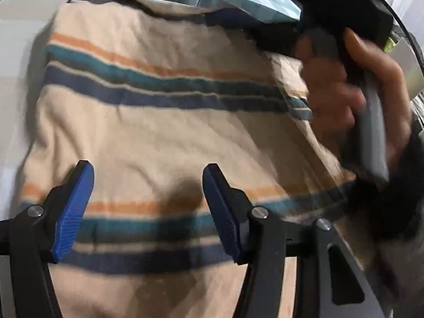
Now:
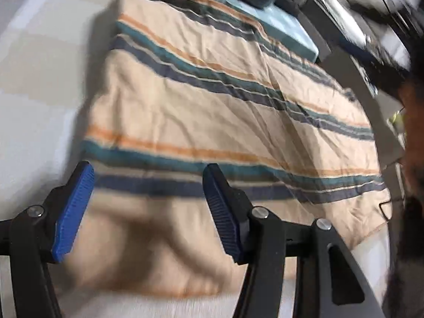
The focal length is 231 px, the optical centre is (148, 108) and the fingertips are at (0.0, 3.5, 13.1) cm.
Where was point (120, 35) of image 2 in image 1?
[52, 63]
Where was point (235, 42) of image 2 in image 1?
[212, 35]
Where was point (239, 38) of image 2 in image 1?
[216, 30]
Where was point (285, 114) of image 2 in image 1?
[287, 116]
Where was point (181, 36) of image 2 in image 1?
[140, 43]
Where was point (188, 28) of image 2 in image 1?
[148, 30]
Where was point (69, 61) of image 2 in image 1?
[7, 102]
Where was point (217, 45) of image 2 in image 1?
[190, 44]
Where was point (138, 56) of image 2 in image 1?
[75, 88]
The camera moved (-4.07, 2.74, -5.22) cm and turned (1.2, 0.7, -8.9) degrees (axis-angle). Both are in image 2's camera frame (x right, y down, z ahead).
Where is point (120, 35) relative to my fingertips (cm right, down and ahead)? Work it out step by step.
Same point in image 1: (52, 63)
Lens distortion: small
With the camera's turn undone = (52, 63) rotated by (-1.2, -0.7, 8.9) degrees = (57, 53)
Parallax in x = 57 - 120 = -63 px
Pixels from centre = 57 - 148 = -91 px
Depth = (focal length * move right - pixels from centre * move ahead) / parallax = (231 * (-4.07) - (-91) * (-5.22)) / (-63) = (-940.17 - 475.02) / (-63) = -1415.19 / (-63) = 22.5 cm
Right of the camera ~ -2.8 cm
Down from the camera ~ -7.4 cm
Offset = (right, down, depth) - fingertips = (-2.8, -7.4, 22.5) - (0.0, 3.5, 13.1) = (-2.8, -10.9, 9.4) cm
Is that point where the fingertips would close? no
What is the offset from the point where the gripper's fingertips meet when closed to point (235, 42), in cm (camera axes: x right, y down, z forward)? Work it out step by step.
Same point in image 1: (212, 35)
Lens distortion: too large to triangulate
Depth ~ 30.0 cm
Right of the camera ~ 12.4 cm
Down from the camera ~ -9.4 cm
Offset = (right, down, depth) - fingertips = (12.4, -9.4, 30.0) - (0.0, 3.5, 13.1) = (12.4, -12.9, 16.9) cm
Is that point where the fingertips would close? no
